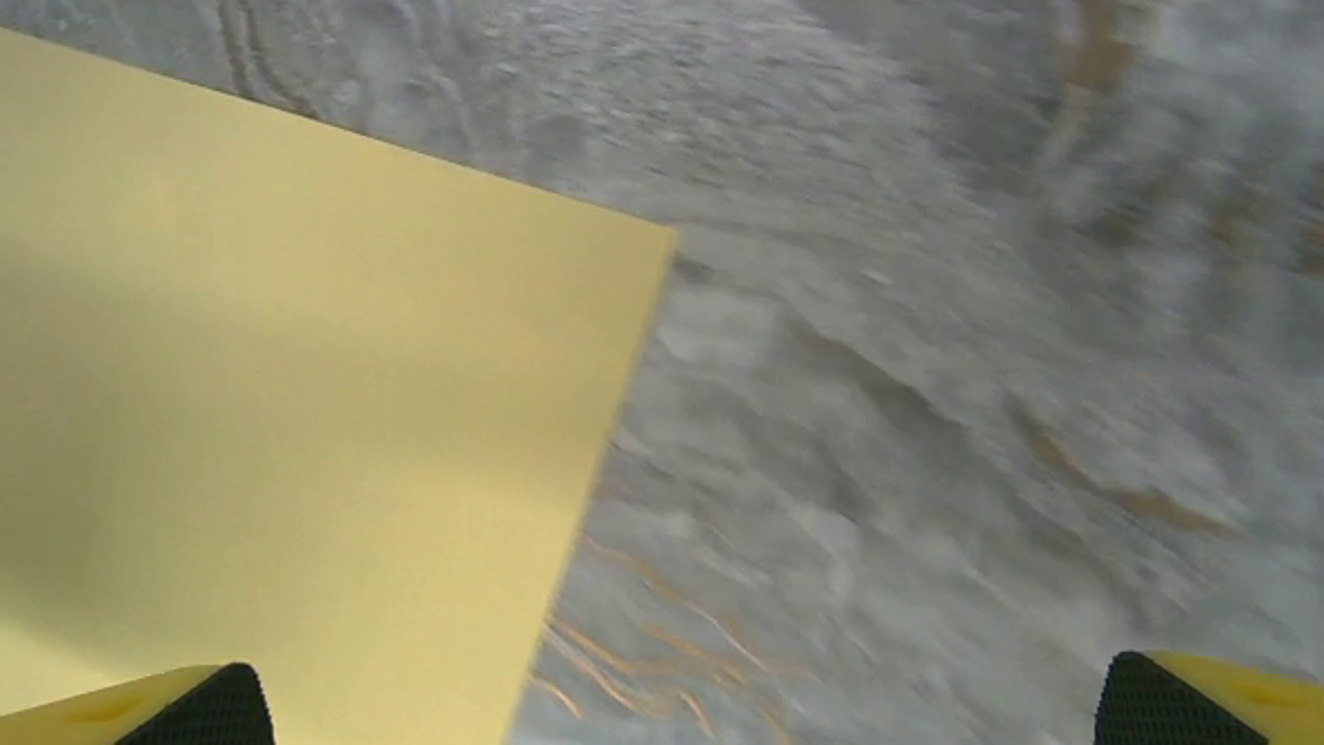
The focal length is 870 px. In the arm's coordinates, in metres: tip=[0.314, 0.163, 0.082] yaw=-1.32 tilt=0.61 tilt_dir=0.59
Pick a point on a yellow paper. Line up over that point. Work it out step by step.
Yellow paper: pixel (294, 370)
Spot straight below the gripper: (769, 610)
Offset right in the picture ~ -0.099 m
Offset up in the picture ~ 0.049 m
Picture right, in the arm's axes = (cos(yaw), sin(yaw)) = (cos(-1.32), sin(-1.32)) = (0.248, -0.969)
Picture up, in the arm's axes = (-sin(yaw), cos(yaw)) = (0.969, 0.248)
Move = offset right * picture right + offset up * picture up = -0.099 * (0.248, -0.969) + 0.049 * (0.969, 0.248) = (0.023, 0.108) m
Target = tip + move = (0.314, 0.163) + (0.023, 0.108) = (0.337, 0.271) m
Distance to move = sqrt(0.023**2 + 0.108**2) = 0.110 m
Lined up before moving (within 0.02 m)? 0.110 >= 0.02, so no
